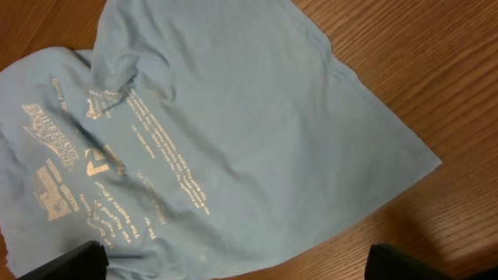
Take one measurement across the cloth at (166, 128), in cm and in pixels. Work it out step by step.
Actual size ≈ 39.2 cm
Edges: (98, 25), (260, 268)
Apparent size = sqrt((260 - 98)^2 + (268 - 25)^2) = 292 px
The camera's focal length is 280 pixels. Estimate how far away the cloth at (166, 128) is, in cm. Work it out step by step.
Distance from the camera = focal length * actual size / apparent size = 280 * 39.2 / 292 = 37.6 cm
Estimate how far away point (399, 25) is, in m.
0.275
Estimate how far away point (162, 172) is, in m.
0.392
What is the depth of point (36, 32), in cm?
41.7
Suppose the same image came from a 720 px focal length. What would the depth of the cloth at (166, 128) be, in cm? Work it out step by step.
Distance from the camera = focal length * actual size / apparent size = 720 * 39.2 / 292 = 96.7 cm
